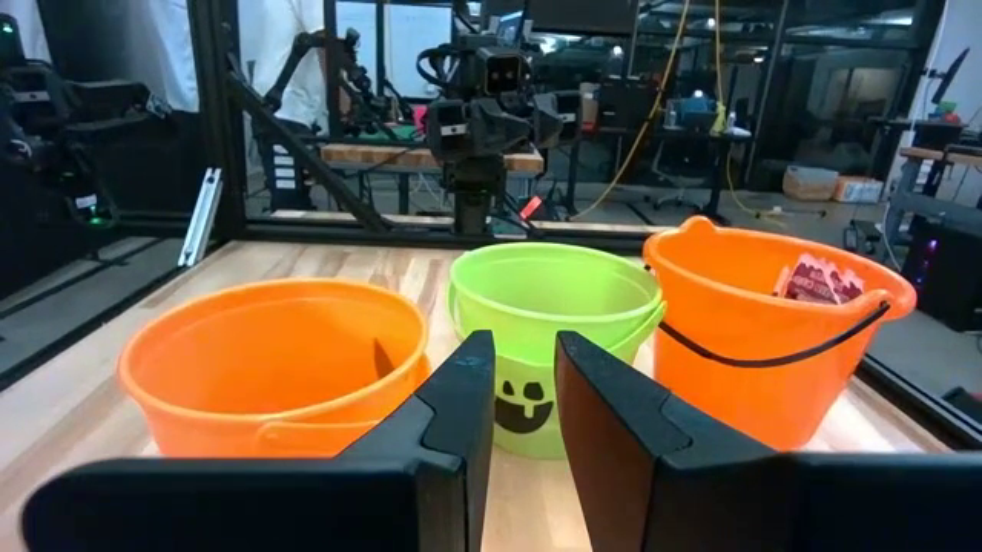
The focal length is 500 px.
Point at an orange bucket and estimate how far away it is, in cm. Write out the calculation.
Location: (758, 351)
Edge pixels: (646, 261), (854, 371)
Apparent span = √((854 - 646)² + (371 - 261)²) = 235 px
Physical span ≈ 14.4 cm
Depth = focal length × physical span / apparent span = 500 × 14.4 / 235 = 30.6 cm
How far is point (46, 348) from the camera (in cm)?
43.3
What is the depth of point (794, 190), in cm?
449.8
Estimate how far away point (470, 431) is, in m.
0.064
